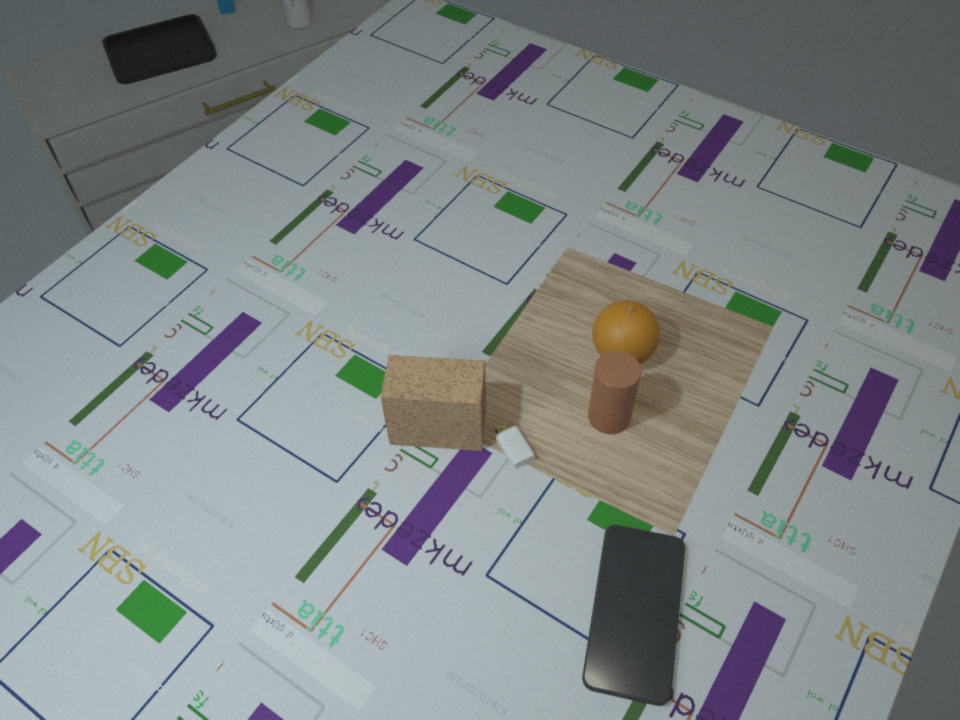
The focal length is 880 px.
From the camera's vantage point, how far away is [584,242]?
1065mm

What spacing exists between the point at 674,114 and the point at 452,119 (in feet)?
1.01

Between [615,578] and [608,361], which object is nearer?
[615,578]

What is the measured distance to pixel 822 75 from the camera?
99.18 inches

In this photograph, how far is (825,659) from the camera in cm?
76.0

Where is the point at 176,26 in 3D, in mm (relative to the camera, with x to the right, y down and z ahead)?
(-660, -725, 1903)

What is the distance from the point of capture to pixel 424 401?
0.83 m

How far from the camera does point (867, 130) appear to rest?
7.777 ft

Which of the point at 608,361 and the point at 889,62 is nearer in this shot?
the point at 608,361

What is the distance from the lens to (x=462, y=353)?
0.97m

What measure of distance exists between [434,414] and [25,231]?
5.822 ft

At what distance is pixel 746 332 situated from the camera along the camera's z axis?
0.98 meters

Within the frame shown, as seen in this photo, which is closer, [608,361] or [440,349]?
[608,361]

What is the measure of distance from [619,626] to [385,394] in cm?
29.9

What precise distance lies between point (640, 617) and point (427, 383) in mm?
288

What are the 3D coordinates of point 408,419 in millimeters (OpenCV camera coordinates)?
(-70, 58, 854)

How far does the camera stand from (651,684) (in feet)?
2.43
